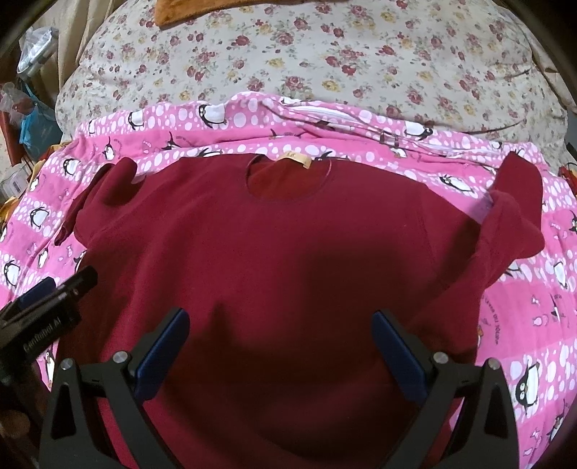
**Question:** Camera-to-spot at (117, 166) range?
Options: 113 mm | 52 mm | 247 mm | 535 mm
**Answer:** 247 mm

**Question:** Compute the depth of the spot at (153, 316) in camera coordinates.
Options: 133 mm | 272 mm | 555 mm
**Answer:** 133 mm

**Question:** Give the 3D distance separating the spot at (415, 390) and the spot at (117, 166).
Options: 189 mm | 92 mm | 386 mm | 45 mm
**Answer:** 386 mm

**Question:** what is distance of the spot at (213, 98) to the camera
Options: 64 mm | 140 mm | 669 mm | 307 mm
**Answer:** 307 mm

**Question:** Camera-wise, the spot at (325, 221) or the spot at (215, 277), which is closer?
Options: the spot at (325, 221) | the spot at (215, 277)
**Answer:** the spot at (215, 277)

